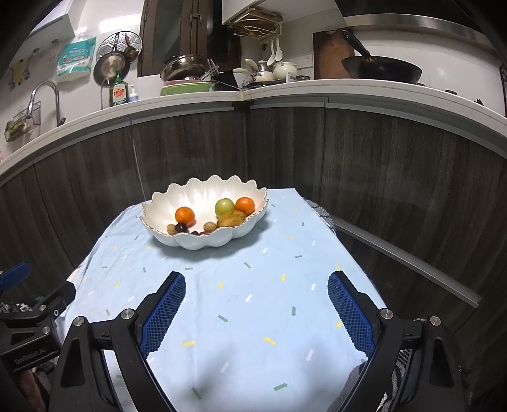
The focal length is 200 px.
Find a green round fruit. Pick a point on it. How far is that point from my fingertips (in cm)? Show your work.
Where the fingertips would meet: pixel (257, 272), depth ≈ 12.9 cm
Green round fruit: pixel (224, 205), depth ≈ 42.8 cm
Forward = object depth − fingertip depth = 42.8 − 12.9 = 29.9 cm
Right of the fingertips ≈ -7.1 cm
Down from the fingertips ≈ -6.5 cm
Distance = √(forward² + right² + down²) = √(29.9² + (-7.1)² + (-6.5)²) = 31.4 cm
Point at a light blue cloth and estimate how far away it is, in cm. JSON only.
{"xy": [234, 368], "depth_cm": 16.7}
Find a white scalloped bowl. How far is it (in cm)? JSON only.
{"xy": [198, 195], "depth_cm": 51.3}
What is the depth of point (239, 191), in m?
0.504
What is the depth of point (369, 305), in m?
0.073
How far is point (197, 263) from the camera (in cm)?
33.0
